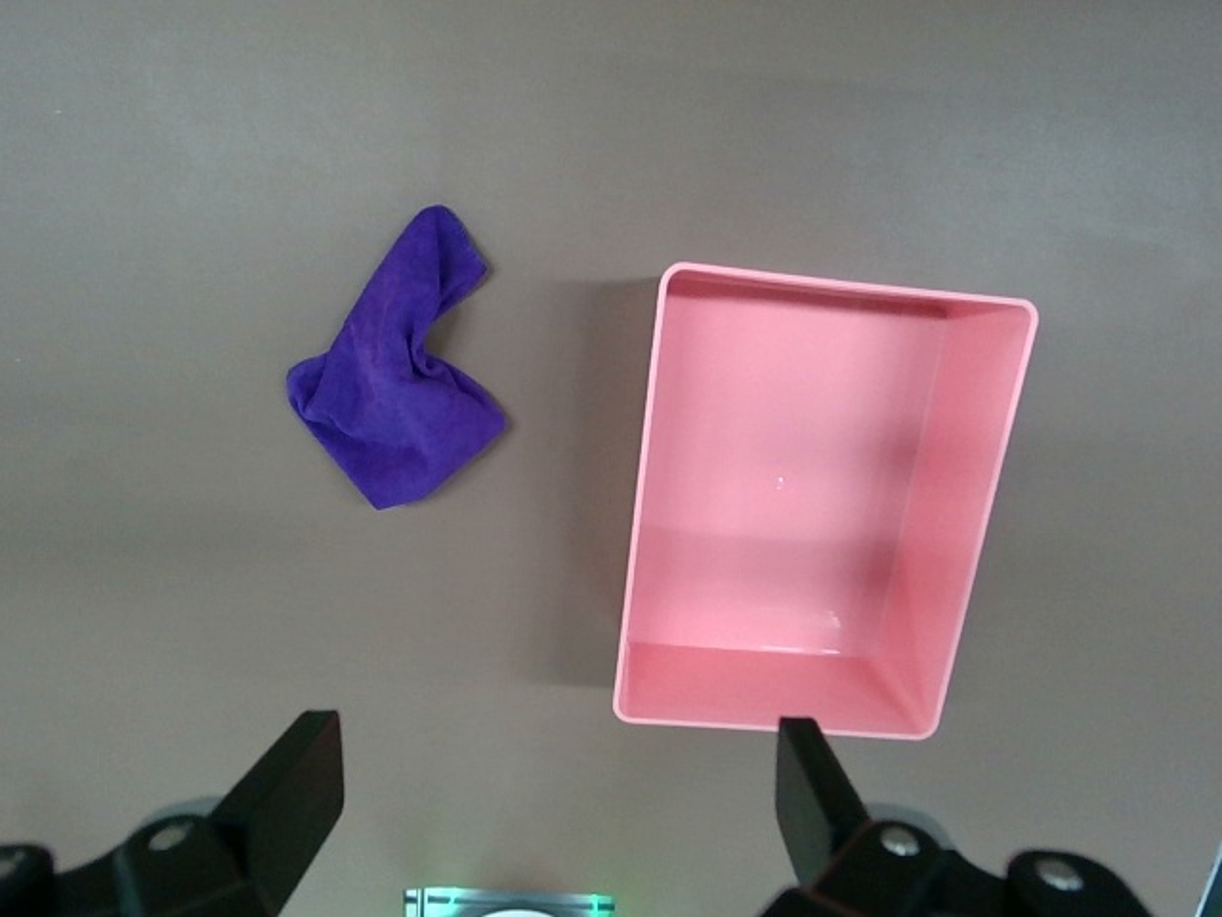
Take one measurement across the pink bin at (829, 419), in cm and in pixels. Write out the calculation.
Real size ≈ 24.9 cm
Edge pixels: (639, 490), (984, 528)
Apparent size = √((984 - 639)² + (528 - 490)²) = 347 px
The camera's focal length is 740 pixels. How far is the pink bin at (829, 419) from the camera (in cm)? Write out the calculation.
Depth = focal length · real size / apparent size = 740 · 24.9 / 347 = 53.1 cm
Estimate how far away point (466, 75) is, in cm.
50.3
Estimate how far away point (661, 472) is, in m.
0.583
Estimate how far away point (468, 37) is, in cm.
49.7
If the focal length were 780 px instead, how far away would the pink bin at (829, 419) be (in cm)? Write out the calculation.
Depth = focal length · real size / apparent size = 780 · 24.9 / 347 = 56.0 cm
